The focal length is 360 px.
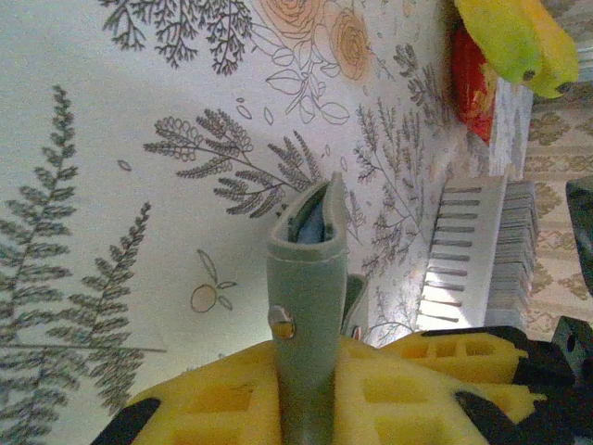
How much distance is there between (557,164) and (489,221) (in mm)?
549

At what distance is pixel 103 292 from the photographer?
0.077 metres

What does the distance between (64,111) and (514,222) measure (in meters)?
0.235

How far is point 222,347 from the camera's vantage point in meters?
0.106

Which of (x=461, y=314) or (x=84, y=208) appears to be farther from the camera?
(x=461, y=314)

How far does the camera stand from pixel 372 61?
0.533 ft

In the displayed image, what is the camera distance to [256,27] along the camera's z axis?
106mm

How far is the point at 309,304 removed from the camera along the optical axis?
0.221ft

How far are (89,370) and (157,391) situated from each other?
21 millimetres

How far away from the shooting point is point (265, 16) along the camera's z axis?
10.8cm

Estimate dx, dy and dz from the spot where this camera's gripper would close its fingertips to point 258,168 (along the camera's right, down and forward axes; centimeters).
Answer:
(-1.4, -5.1, 1.8)

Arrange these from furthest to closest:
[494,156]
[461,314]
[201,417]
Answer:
[494,156] → [461,314] → [201,417]

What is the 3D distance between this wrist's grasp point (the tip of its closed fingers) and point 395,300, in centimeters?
12.6

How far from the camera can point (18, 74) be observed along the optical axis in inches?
2.47

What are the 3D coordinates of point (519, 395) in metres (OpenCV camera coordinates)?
(0.066, 0.052, 0.107)

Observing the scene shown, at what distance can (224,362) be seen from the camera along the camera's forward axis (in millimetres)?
78

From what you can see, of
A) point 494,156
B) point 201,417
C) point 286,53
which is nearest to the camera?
point 201,417

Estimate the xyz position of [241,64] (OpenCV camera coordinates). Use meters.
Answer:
(-0.017, -0.045, 0.102)

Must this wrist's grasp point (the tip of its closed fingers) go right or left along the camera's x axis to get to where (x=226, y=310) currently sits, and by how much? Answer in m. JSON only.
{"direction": "left", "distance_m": 0.023}

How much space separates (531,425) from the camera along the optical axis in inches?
3.81

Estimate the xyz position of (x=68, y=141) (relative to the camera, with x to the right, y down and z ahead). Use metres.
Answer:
(-0.045, -0.016, 0.070)

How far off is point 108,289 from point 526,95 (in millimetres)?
674

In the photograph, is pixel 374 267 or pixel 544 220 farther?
pixel 544 220

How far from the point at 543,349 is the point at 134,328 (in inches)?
5.56

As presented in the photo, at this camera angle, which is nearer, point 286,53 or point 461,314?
point 286,53

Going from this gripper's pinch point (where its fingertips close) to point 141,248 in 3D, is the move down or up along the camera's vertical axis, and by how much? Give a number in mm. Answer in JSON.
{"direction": "up", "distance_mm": 28}

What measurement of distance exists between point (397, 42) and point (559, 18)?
61.0 cm
